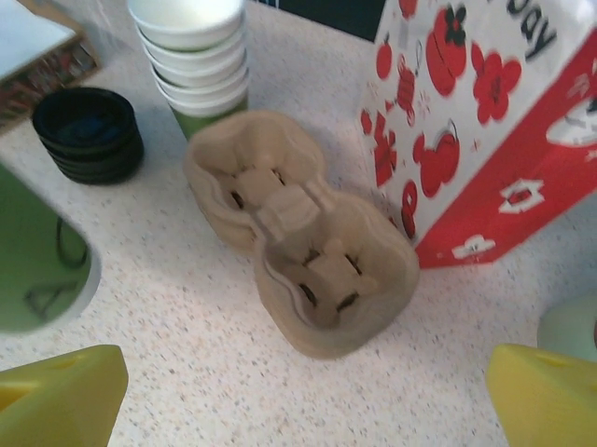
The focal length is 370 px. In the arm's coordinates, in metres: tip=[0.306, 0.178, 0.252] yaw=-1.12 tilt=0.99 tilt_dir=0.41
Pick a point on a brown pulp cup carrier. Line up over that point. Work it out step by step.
Brown pulp cup carrier: at (303, 233)
Going straight down, the gripper lands at: (287, 415)
Offset right in the image ~ 0.009 m
Offset up in the image ~ 0.120 m
Image right, in the arm's axes = (cos(yaw), sin(yaw)) = (cos(-1.12), sin(-1.12)) = (0.436, -0.900)
Image up, in the arm's axes = (-sin(yaw), cos(yaw)) = (0.900, 0.436)
Move = offset right * image right + offset up * image up = 0.009 * (0.436, -0.900) + 0.120 * (0.900, 0.436) = (0.112, 0.044) m
Goal = tip + move = (0.306, 0.178) + (0.112, 0.044) = (0.418, 0.222) m
Length of the move = sqrt(0.112**2 + 0.044**2) = 0.120 m
Lined up before the move (within 0.02 m)? 0.120 >= 0.02, so no
